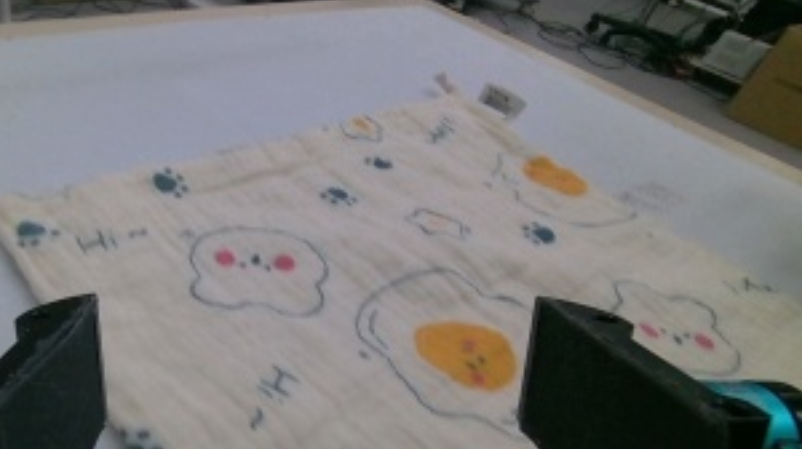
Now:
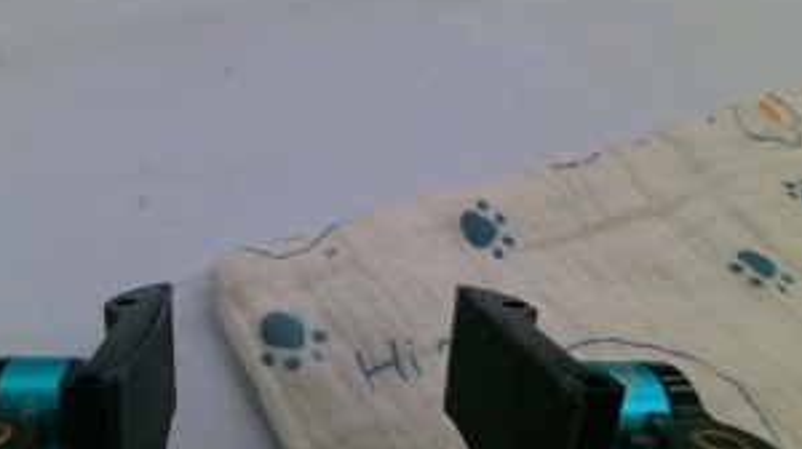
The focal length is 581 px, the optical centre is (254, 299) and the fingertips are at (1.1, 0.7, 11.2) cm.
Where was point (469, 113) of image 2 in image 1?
[168, 128]
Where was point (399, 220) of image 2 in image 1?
[113, 179]
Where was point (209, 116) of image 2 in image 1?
out of view
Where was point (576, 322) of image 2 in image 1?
[220, 222]
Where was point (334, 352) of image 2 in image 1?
[62, 237]
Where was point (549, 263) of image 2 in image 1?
[210, 198]
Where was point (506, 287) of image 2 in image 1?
[179, 209]
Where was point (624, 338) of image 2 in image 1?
[245, 226]
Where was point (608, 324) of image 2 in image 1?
[239, 222]
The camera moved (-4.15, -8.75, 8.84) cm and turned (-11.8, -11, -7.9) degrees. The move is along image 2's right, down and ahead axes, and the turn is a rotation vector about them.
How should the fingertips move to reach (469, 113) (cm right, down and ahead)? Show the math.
In image 1: (168, 128)
Lens distortion: small
With the camera's turn undone = (168, 128) rotated by (11.8, 11, 7.9) degrees = (313, -14)
Shift in x = 313 - 469 = -156 px
Pixels from centre = 313 - 254 = 59 px
Depth = (focal length * move right - pixels from centre * move ahead) / shift = (581 * (-4.15) - 59 * 8.84) / (-156) = (-2411.15 - 521.56) / (-156) = -2932.71 / (-156) = 18.8 cm
Right of the camera = (x - centre x) * depth / focal length = (469 - 254) * 18.8 / 581 = 7.0 cm
Down from the camera = (y - centre y) * depth / focal length = (113 - 299) * 18.8 / 581 = -6.0 cm
Offset = (right, down, depth) - fingertips = (7.0, -6.0, 18.8) - (1.1, 0.7, 11.2) = (5.9, -6.7, 7.6) cm
Would the fingertips close on that exact spot? no
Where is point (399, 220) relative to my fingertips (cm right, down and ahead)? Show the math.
In image 1: (113, 179)
Lens distortion: small
With the camera's turn undone = (113, 179) rotated by (11.8, 11, 7.9) degrees = (249, 40)
Shift in y = 40 - 220 = -180 px
Pixels from centre = 40 - 299 = -259 px
Depth = (focal length * move down - pixels from centre * move ahead) / shift = (581 * (-8.75) - (-259) * 8.84) / (-180) = (-5083.75 - (-2289.56)) / (-180) = -2794.19 / (-180) = 15.5 cm
Right of the camera = (x - centre x) * depth / focal length = (399 - 254) * 15.5 / 581 = 3.9 cm
Down from the camera = (y - centre y) * depth / focal length = (220 - 299) * 15.5 / 581 = -2.1 cm
Offset = (right, down, depth) - fingertips = (3.9, -2.1, 15.5) - (1.1, 0.7, 11.2) = (2.8, -2.8, 4.3) cm
Would the fingertips close on that exact spot? no
